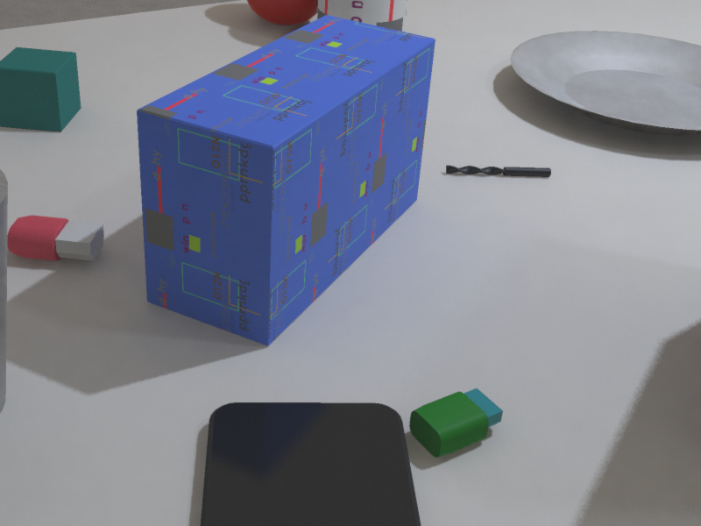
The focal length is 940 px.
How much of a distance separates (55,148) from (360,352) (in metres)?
0.274

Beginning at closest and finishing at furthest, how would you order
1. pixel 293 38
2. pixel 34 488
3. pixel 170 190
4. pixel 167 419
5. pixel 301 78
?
1. pixel 34 488
2. pixel 167 419
3. pixel 170 190
4. pixel 301 78
5. pixel 293 38

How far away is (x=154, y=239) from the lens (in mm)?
433

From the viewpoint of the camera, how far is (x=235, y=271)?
419mm

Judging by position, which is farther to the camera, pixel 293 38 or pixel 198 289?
pixel 293 38

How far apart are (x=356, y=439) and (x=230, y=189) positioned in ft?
0.384

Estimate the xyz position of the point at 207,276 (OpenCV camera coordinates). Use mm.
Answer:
(-65, 6, 428)

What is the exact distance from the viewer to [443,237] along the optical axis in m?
0.529

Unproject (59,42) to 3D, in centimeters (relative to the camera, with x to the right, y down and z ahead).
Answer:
(-23.5, -17.8, 76.1)

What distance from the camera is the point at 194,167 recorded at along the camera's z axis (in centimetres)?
40.2

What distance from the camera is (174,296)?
1.455 ft

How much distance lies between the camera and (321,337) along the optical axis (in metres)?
0.440

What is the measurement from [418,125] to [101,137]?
8.54 inches

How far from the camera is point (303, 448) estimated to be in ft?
1.192

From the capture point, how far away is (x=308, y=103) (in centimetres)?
42.1

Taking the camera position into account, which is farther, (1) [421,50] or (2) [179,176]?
(1) [421,50]

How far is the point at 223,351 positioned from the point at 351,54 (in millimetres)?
167

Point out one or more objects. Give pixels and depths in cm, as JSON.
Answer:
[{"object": "box", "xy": [280, 172], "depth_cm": 39.1}, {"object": "cube", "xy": [38, 89], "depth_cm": 59.9}, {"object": "plug", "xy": [454, 422], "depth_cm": 37.4}]
